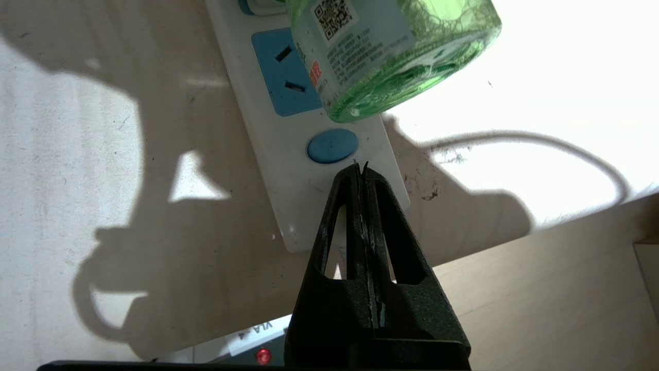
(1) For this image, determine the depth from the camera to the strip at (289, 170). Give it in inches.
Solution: approximately 5.6 in
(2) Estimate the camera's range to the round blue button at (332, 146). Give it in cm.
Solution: approximately 14.9 cm
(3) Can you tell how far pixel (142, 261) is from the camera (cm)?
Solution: approximately 12.2 cm
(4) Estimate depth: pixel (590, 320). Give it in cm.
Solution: approximately 95.3 cm
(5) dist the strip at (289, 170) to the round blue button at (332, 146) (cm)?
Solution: approximately 2.3 cm
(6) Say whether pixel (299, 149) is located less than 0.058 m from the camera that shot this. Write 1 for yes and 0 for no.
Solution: 0
